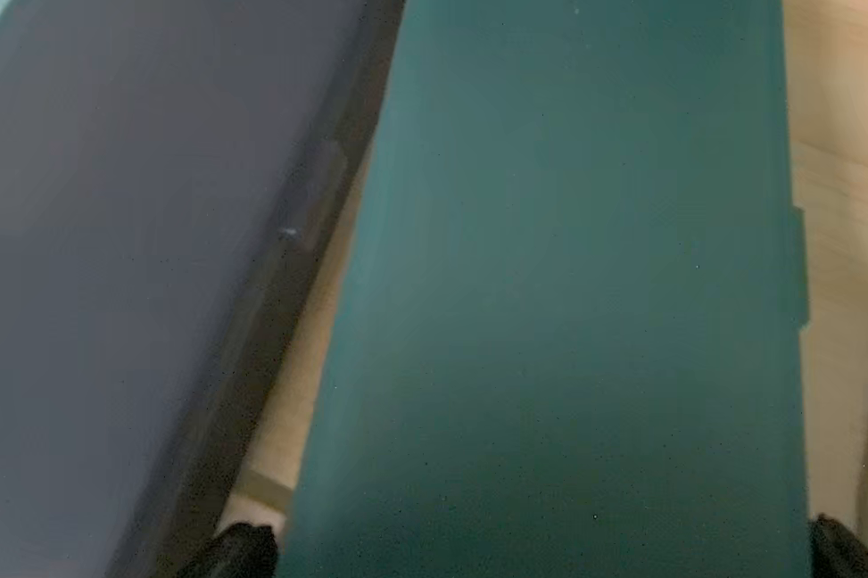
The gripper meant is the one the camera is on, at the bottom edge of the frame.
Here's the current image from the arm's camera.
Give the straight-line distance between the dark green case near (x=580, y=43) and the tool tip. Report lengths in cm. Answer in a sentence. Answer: The gap between the jaw tips and the dark green case near (x=580, y=43) is about 8.7 cm.
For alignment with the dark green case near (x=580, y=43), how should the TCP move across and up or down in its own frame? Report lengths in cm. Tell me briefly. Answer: Go 1.2 cm right and 6.3 cm up.
